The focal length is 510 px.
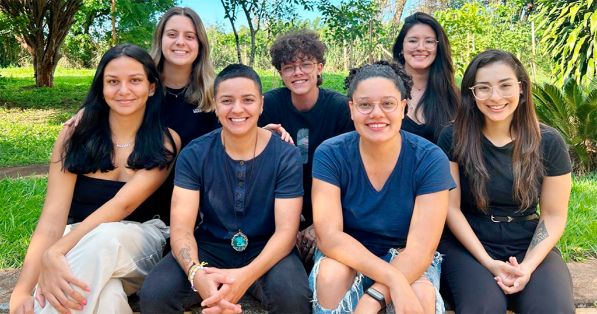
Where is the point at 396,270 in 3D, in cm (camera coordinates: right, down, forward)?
(43, 50, 222)

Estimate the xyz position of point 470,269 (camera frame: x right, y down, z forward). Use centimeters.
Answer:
(84, 55, 247)

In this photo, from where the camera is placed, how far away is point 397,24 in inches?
487

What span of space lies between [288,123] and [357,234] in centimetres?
109

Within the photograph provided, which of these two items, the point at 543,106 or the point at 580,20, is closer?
the point at 543,106

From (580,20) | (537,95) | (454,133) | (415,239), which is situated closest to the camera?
(415,239)

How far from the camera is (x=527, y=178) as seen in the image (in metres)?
2.59

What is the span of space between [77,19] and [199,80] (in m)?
17.1

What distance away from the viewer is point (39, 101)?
11.8m

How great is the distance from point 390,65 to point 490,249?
3.62 feet

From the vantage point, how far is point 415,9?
669 inches

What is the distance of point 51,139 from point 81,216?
5833mm

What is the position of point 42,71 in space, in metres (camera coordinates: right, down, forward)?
(-7.07, -2.36, 13.98)

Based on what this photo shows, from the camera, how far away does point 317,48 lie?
11.1ft

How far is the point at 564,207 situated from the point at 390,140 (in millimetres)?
987

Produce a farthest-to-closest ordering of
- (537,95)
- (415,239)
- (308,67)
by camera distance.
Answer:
(537,95), (308,67), (415,239)

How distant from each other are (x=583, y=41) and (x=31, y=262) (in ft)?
25.4

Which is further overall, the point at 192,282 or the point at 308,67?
the point at 308,67

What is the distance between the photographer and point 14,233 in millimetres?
3928

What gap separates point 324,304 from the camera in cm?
230

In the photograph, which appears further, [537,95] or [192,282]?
[537,95]

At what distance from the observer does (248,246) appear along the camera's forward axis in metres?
2.63

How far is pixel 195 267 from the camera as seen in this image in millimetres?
2369
